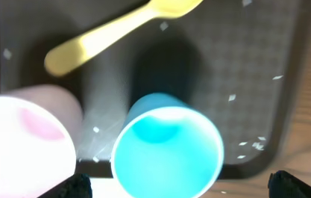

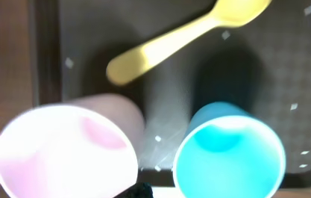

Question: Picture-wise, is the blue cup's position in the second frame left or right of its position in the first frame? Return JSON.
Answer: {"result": "right"}

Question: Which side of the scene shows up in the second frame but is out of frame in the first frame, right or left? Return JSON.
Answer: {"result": "left"}

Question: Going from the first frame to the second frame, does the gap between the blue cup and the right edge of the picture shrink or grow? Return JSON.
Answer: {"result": "shrink"}

